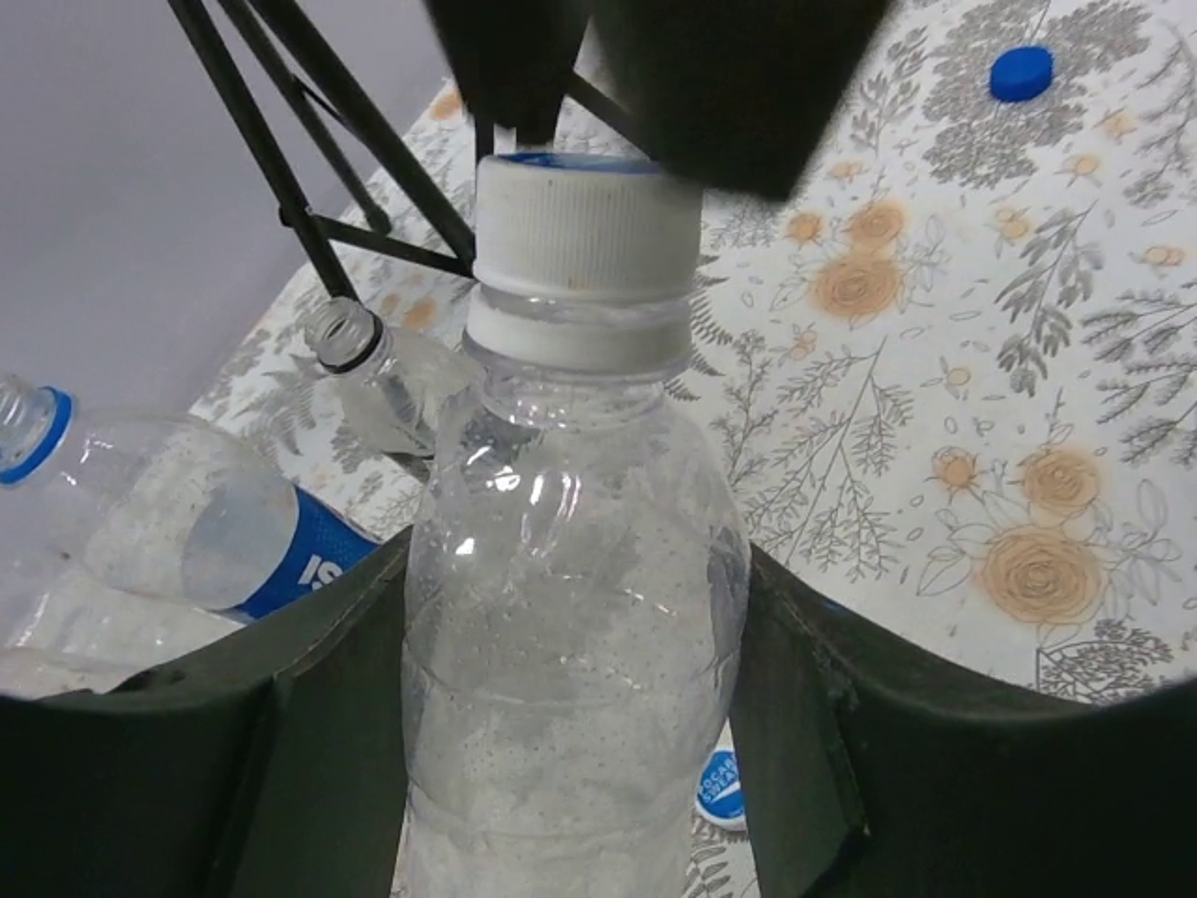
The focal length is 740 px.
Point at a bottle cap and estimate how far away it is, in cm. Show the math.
Pixel: (721, 799)
Opposite edges: (721, 749), (721, 827)
Span in the image = 827 - 749 = 78 px
Real span ≈ 2.8 cm
Depth = focal length * real span / span in the image = 740 * 2.8 / 78 = 26.6 cm
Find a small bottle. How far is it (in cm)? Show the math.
Pixel: (159, 504)
Opposite edges: (156, 596), (197, 420)
Span in the image = sqrt((197 - 156)^2 + (596 - 420)^2) = 181 px
Real span ≈ 5.9 cm
Depth = focal length * real span / span in the image = 740 * 5.9 / 181 = 24.1 cm
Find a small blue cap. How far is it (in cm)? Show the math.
Pixel: (1023, 70)
Opposite edges: (1021, 47), (1021, 100)
Span in the image = 100 - 47 = 53 px
Real span ≈ 3.0 cm
Depth = focal length * real span / span in the image = 740 * 3.0 / 53 = 41.9 cm
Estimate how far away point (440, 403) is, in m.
0.322
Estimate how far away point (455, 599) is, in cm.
10.2
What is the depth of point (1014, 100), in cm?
39.4
